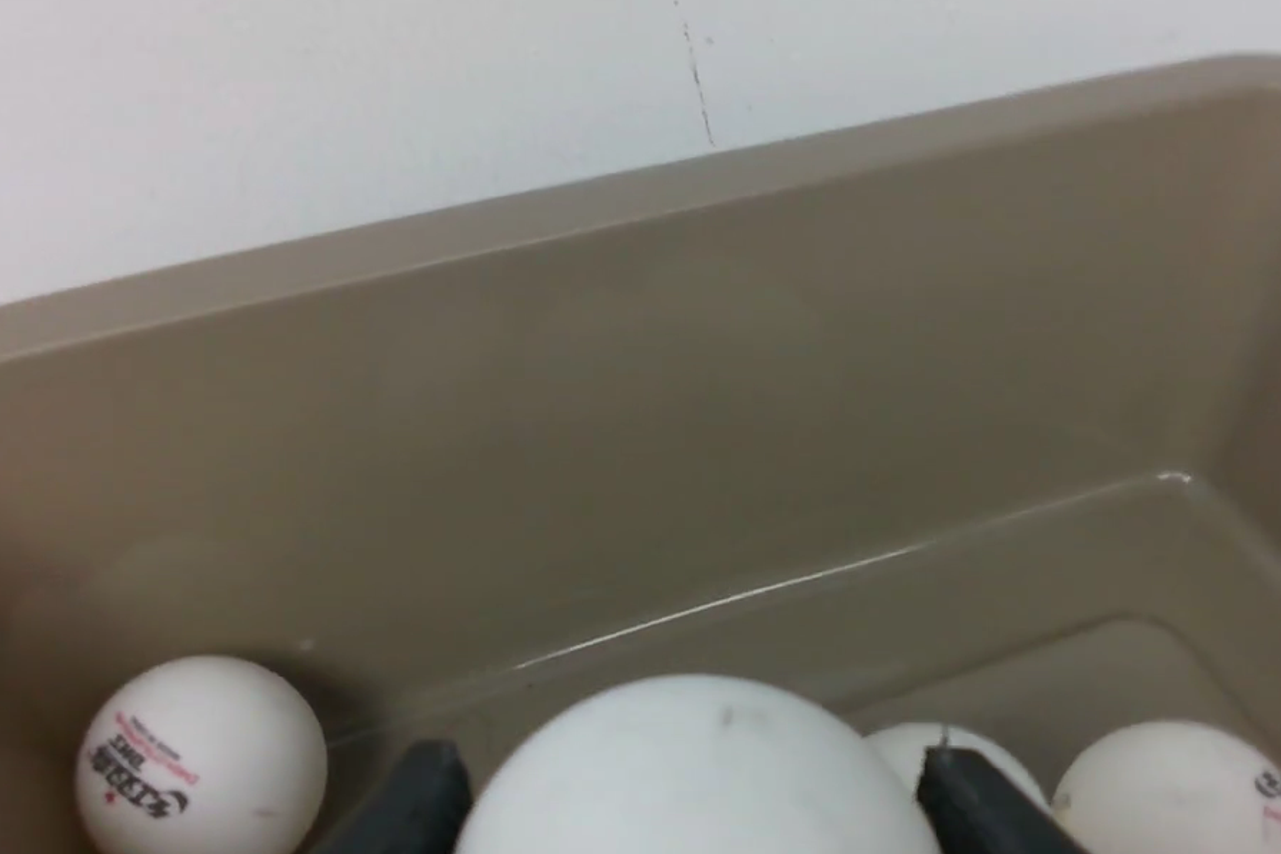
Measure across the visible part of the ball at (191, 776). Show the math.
Actual size ≈ 3.9 cm
Endpoints: (76, 776), (325, 776)
Apparent size = 325 − 76 = 249 px
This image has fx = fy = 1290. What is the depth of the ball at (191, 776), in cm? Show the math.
Depth = focal length × actual size ÷ apparent size = 1290 × 3.9 ÷ 249 = 20.2 cm
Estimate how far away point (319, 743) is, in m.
0.23
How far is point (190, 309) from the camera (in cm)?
18.1
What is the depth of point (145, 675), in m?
0.21
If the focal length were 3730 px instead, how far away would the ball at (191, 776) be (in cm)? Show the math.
Depth = focal length × actual size ÷ apparent size = 3730 × 3.9 ÷ 249 = 58.4 cm
